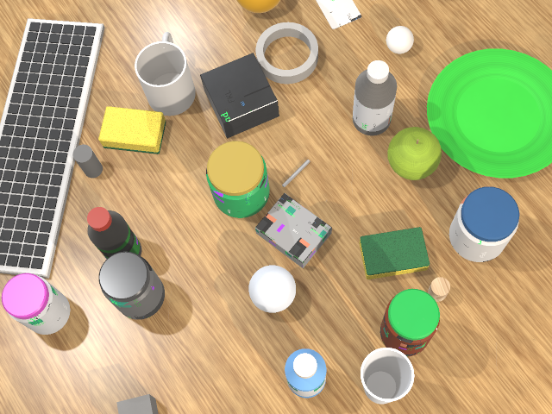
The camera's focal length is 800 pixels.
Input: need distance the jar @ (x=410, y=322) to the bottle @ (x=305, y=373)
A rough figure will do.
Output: 15 cm
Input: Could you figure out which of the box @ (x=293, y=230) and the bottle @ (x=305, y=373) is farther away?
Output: The box
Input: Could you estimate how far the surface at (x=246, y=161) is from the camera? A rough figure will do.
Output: 113 cm
